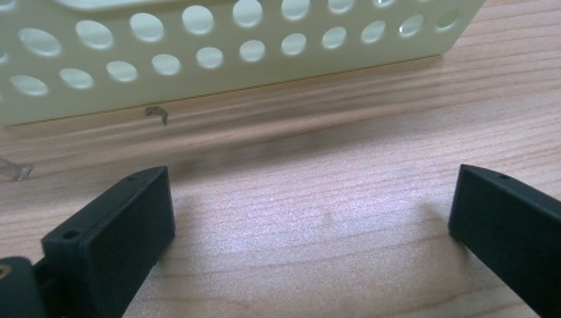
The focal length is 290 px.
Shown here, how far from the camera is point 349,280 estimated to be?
3.59 inches

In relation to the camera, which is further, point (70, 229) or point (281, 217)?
point (281, 217)

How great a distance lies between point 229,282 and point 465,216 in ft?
0.24

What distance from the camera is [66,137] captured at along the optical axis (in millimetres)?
114

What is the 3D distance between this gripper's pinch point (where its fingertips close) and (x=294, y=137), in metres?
0.02

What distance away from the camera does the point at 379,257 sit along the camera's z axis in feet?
0.31

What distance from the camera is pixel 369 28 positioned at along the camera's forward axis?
10.3 cm

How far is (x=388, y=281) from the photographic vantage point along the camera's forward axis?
9.1cm

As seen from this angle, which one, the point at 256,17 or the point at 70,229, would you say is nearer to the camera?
the point at 70,229

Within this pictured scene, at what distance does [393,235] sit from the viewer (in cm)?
9.7

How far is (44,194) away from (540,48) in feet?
0.72

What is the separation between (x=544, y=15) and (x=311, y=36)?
131mm

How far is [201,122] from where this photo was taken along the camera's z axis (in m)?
0.12

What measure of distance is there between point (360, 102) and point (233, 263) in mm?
80

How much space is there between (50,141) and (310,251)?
11.0cm

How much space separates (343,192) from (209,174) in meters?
0.05

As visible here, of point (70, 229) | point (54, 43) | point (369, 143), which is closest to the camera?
point (70, 229)

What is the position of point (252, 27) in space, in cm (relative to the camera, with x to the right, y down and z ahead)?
(-0.9, -4.2, 9.1)

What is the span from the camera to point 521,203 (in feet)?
0.21

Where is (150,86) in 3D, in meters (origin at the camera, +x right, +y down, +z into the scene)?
(-0.049, -0.027, 0.106)

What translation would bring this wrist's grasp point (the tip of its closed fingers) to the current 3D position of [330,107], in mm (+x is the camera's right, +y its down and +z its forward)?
(11, -29, 6)

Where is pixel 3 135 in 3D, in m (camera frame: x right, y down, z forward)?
(-0.111, -0.009, 0.114)

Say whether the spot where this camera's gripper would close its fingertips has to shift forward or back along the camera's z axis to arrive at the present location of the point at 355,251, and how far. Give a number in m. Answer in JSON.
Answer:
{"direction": "back", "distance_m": 0.019}

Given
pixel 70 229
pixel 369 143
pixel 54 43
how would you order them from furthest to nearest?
pixel 369 143 → pixel 54 43 → pixel 70 229

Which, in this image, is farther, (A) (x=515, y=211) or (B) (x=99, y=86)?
(B) (x=99, y=86)

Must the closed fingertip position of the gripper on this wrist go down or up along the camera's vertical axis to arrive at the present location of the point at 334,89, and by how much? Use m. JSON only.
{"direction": "up", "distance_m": 0.037}

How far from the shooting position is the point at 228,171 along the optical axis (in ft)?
0.35
